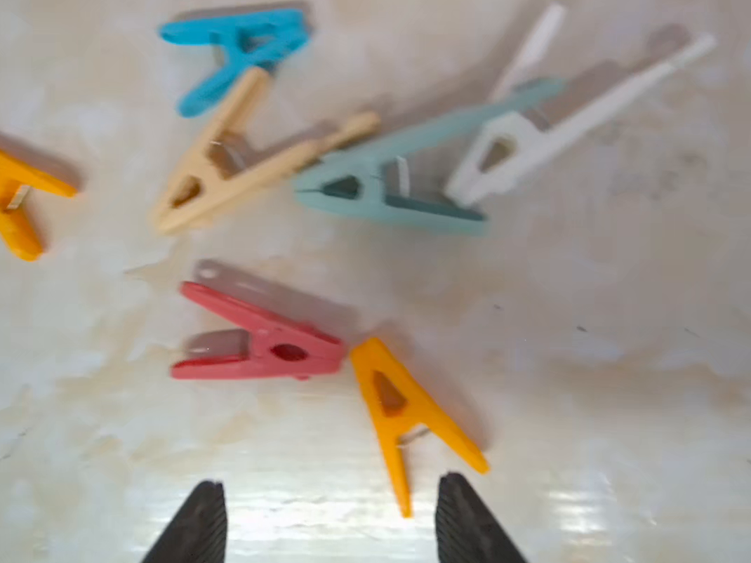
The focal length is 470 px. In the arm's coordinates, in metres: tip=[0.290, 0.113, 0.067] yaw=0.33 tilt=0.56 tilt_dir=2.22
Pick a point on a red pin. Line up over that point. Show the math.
Red pin: pixel (264, 347)
Going straight down, the gripper lands at: (370, 430)
Error right in the image ≈ -0.033 m
Error up in the image ≈ 0.024 m
Image right, in the arm's axes = (cos(yaw), sin(yaw)) = (cos(0.33), sin(0.33)) = (0.946, 0.324)
Image up, in the arm's axes = (-sin(yaw), cos(yaw)) = (-0.324, 0.946)
Move = error right · image right + error up · image up = -0.033 · (0.946, 0.324) + 0.024 · (-0.324, 0.946) = (-0.039, 0.012) m
Target = tip + move = (0.290, 0.113) + (-0.039, 0.012) = (0.251, 0.125) m
Distance to move = √((-0.039)² + 0.012²) = 0.041 m
Lined up before the move (within 0.02 m)? 0.041 ≥ 0.02, so no
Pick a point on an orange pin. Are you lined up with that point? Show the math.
Orange pin: pixel (402, 415)
Going straight down, the gripper lands at: (370, 430)
Error right in the image ≈ 0.010 m
Error up in the image ≈ 0.005 m
Image right, in the arm's axes = (cos(yaw), sin(yaw)) = (cos(0.33), sin(0.33)) = (0.946, 0.324)
Image up, in the arm's axes = (-sin(yaw), cos(yaw)) = (-0.324, 0.946)
Move = error right · image right + error up · image up = 0.010 · (0.946, 0.324) + 0.005 · (-0.324, 0.946) = (0.008, 0.008) m
Target = tip + move = (0.290, 0.113) + (0.008, 0.008) = (0.298, 0.121) m
Distance to move = √(0.008² + 0.008²) = 0.011 m
Lined up (within 0.02 m)? 0.011 < 0.02, so yes
